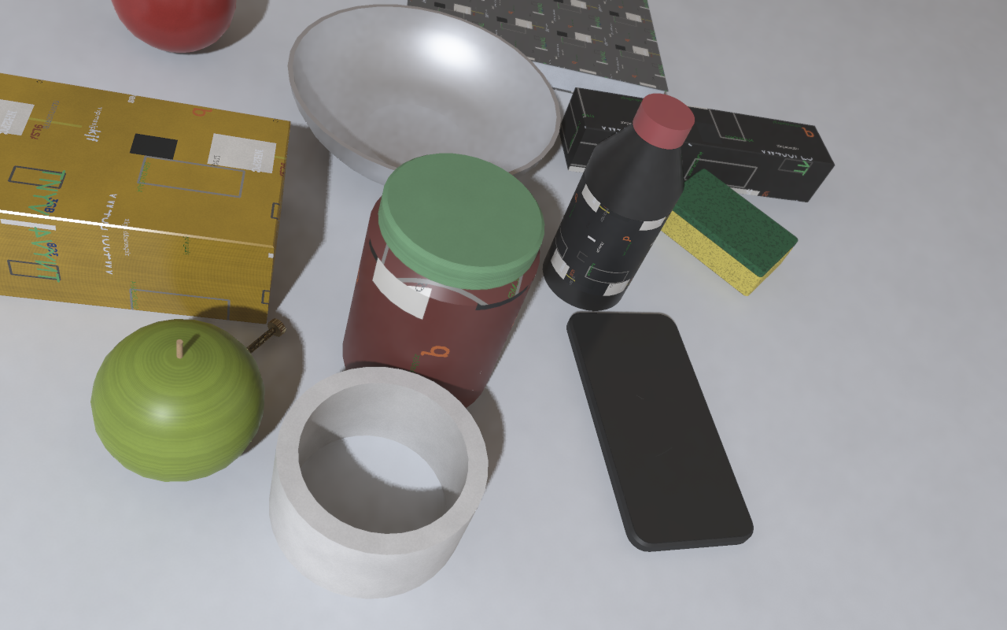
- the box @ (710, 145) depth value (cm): 62.1
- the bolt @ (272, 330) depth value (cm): 46.2
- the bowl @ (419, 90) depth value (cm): 62.7
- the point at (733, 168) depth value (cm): 64.1
